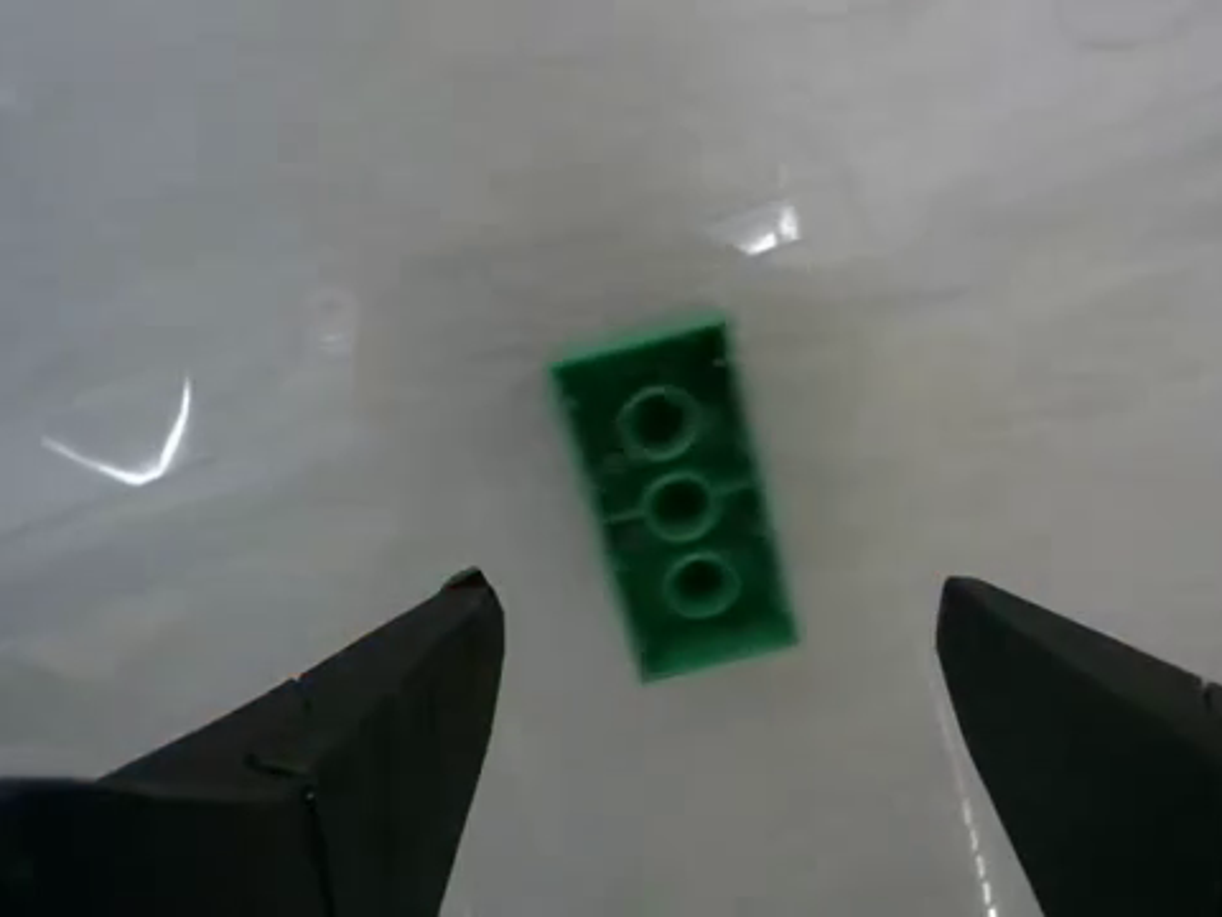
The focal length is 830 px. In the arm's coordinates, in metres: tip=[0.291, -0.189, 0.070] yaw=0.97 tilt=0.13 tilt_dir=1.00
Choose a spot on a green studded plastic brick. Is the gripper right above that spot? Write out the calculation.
Green studded plastic brick: pixel (647, 385)
Spot straight below the gripper: (681, 502)
Gap right in the image ≈ -0.006 m
Gap up in the image ≈ 0.020 m
Image right, in the arm's axes = (cos(yaw), sin(yaw)) = (cos(0.97), sin(0.97)) = (0.565, 0.825)
Image up, in the arm's axes = (-sin(yaw), cos(yaw)) = (-0.825, 0.565)
Move = gap right · image right + gap up · image up = -0.006 · (0.565, 0.825) + 0.020 · (-0.825, 0.565) = (-0.020, 0.006) m
New position = tip + move = (0.291, -0.189) + (-0.020, 0.006) = (0.271, -0.183) m
Length of the move = √((-0.020)² + 0.006²) = 0.021 m
Lined up (within 0.02 m)? 0.021 ≥ 0.02, so no
